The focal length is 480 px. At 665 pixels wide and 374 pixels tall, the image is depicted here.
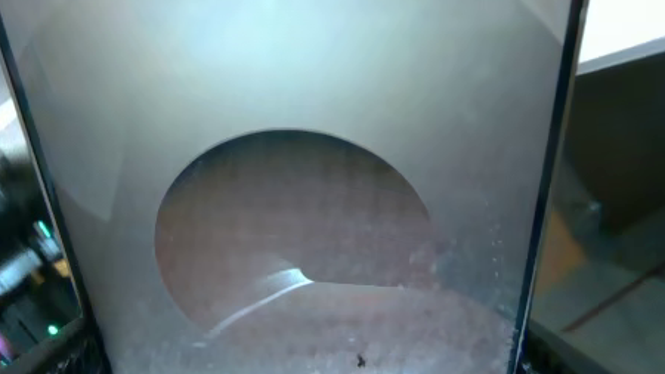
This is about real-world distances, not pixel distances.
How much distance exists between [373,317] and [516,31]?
5.1cm

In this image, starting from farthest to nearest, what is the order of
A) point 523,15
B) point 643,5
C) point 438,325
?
1. point 643,5
2. point 438,325
3. point 523,15

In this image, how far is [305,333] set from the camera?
0.087 m

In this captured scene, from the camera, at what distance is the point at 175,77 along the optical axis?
69 millimetres

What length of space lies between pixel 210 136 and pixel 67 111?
0.072ft

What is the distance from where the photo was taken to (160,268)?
8.2 cm

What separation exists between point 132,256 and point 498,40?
67 mm

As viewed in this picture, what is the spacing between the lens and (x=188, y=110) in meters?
0.071

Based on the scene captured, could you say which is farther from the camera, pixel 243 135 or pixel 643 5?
pixel 643 5

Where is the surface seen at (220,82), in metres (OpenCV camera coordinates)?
(-0.016, -0.015, 0.069)

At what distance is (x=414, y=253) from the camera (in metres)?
0.080

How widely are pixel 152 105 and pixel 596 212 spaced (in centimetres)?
113.5

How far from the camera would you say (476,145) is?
0.073 m

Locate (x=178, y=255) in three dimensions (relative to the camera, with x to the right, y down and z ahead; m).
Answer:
(-0.026, 0.011, 0.081)

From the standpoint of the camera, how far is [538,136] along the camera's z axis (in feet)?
0.235

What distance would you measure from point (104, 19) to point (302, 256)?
4.7 centimetres

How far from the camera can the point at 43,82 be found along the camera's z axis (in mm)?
69

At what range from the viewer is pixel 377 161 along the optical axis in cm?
7.4

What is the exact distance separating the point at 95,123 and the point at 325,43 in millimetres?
37

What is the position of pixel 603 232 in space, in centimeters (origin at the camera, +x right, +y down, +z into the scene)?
(57.8, 9.8, 103.9)

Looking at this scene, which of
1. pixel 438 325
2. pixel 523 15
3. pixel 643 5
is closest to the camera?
pixel 523 15

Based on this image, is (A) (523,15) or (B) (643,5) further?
(B) (643,5)
